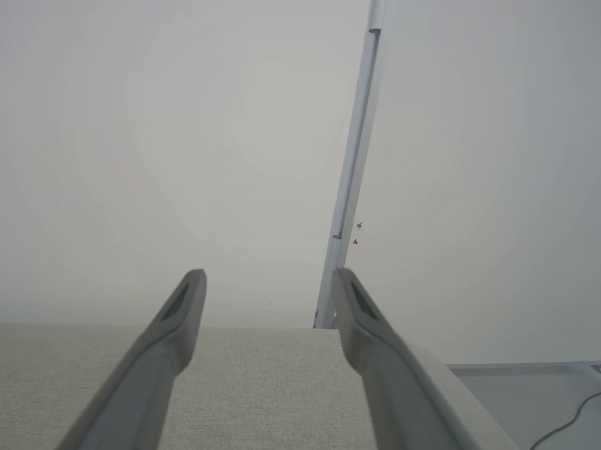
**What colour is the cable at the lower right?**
Dark grey or black

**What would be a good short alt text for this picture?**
Gripper fingers over a bare surface facing pale walls

**Is the spot at [263, 388] less than 50 centimetres from the camera? Reply YES or NO.**
YES

**If you measured straight from the spot at [263, 388] to the point at [152, 414] with a ruler, what would you get? I need it in centimeters. Roughly is fine. Say it as you would aloud.**
thirty-three centimetres

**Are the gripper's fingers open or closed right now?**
The gripper is open, with a clear gap between its two fingers.

**For the point at [251, 422] and the point at [152, 414], whose distance to the camera is larger?**
the point at [251, 422]

